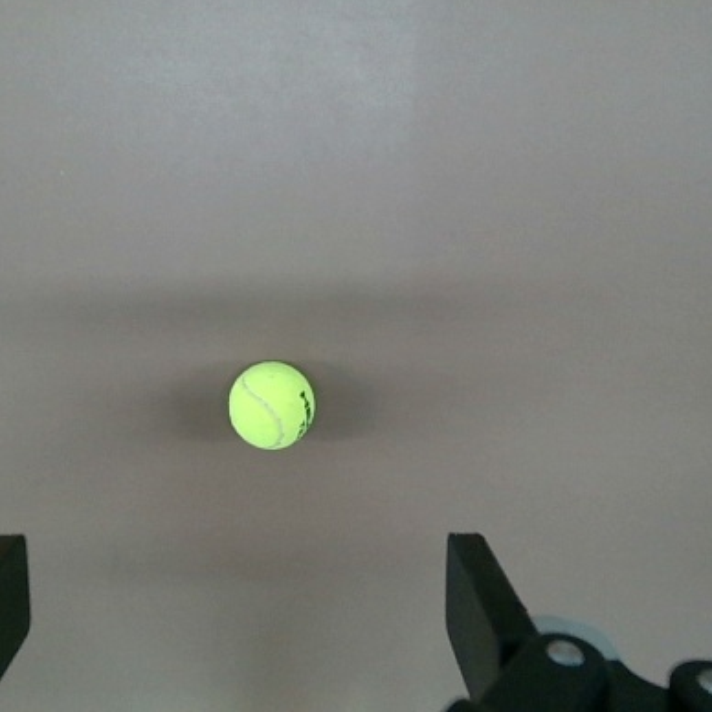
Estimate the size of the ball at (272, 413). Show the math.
Physical size ≈ 6.6 cm
Endpoints: (272, 362), (272, 450)
Apparent size = 450 - 362 = 88 px
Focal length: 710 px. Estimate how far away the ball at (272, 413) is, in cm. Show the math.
Distance from the camera = focal length × physical size / apparent size = 710 × 6.6 / 88 = 53.2 cm
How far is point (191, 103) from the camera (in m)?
0.528
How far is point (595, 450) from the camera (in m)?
0.582
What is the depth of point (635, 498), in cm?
59.0
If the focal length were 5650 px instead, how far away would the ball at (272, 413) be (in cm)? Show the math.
Distance from the camera = focal length × physical size / apparent size = 5650 × 6.6 / 88 = 423.8 cm
